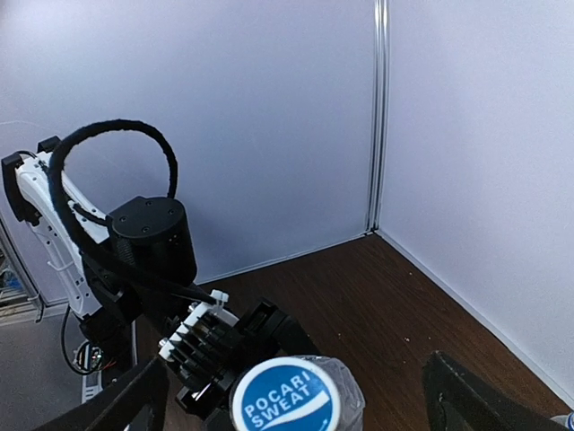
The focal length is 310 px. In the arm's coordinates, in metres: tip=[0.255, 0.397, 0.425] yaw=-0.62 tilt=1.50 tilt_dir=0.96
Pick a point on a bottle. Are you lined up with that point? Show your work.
Bottle: pixel (293, 392)
Where the gripper would land if lowered vertically: (296, 377)
Offset right in the image ≈ 0.000 m
Offset up in the image ≈ -0.014 m
Image right, in the arm's axes = (cos(yaw), sin(yaw)) = (cos(-0.62), sin(-0.62)) = (0.814, -0.581)
Image up, in the arm's axes = (-sin(yaw), cos(yaw)) = (0.581, 0.814)
Move = offset right × image right + offset up × image up = 0.000 × (0.814, -0.581) + (-0.014) × (0.581, 0.814) = (-0.008, -0.011) m
New position = tip + move = (0.255, 0.397) + (-0.008, -0.011) = (0.247, 0.386) m
Length of the move = √((-0.008)² + (-0.011)²) = 0.014 m
Lined up (within 0.02 m)? 0.014 < 0.02, so yes
